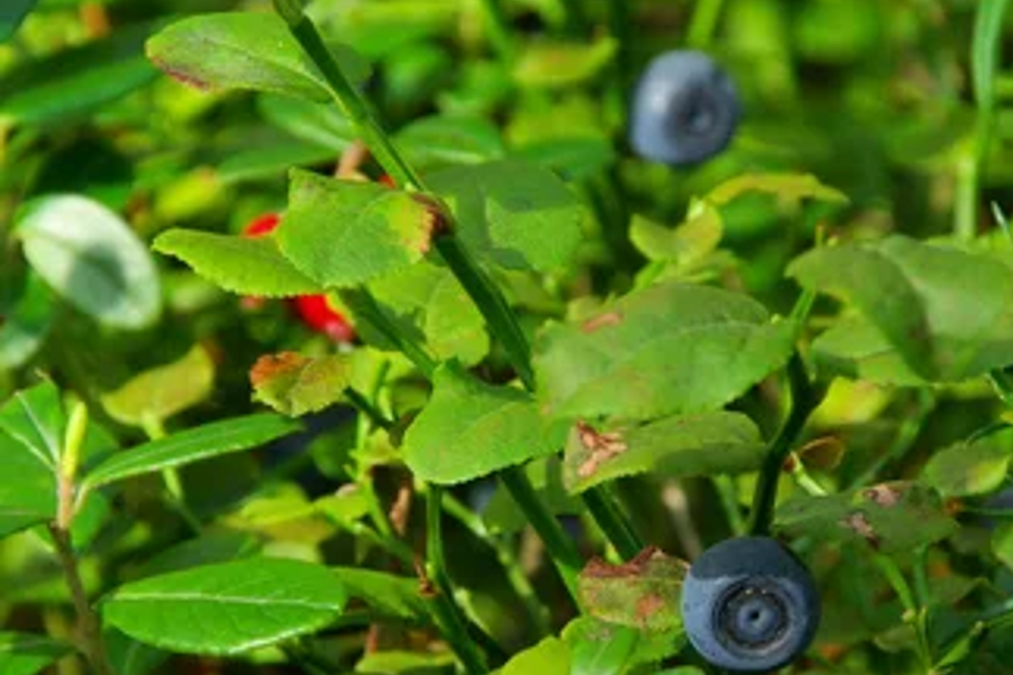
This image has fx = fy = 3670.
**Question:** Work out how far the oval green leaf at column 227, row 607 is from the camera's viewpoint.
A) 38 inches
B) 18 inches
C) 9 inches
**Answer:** C

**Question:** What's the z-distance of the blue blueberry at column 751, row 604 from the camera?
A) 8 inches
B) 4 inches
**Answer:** A

